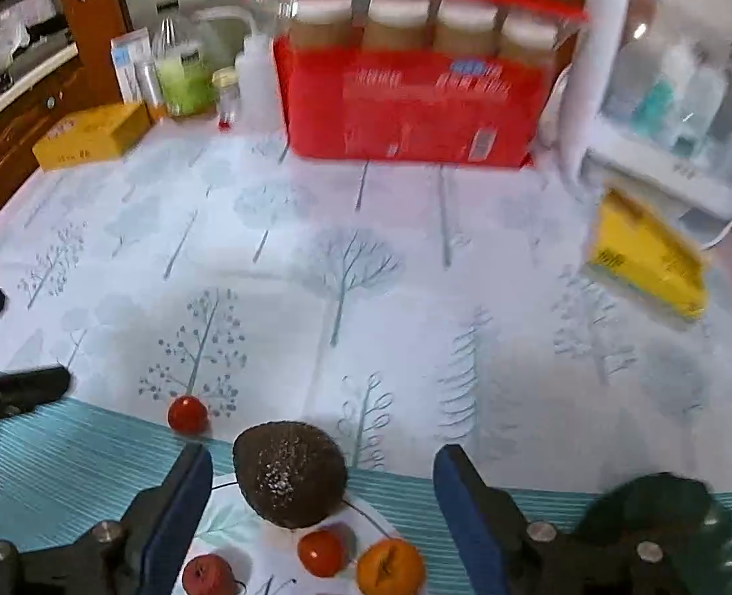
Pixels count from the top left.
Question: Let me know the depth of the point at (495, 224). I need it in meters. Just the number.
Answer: 0.386

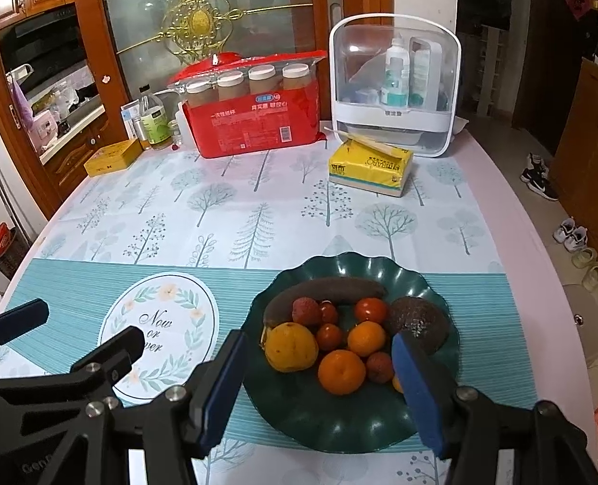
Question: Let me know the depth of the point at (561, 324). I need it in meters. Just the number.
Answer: 0.269

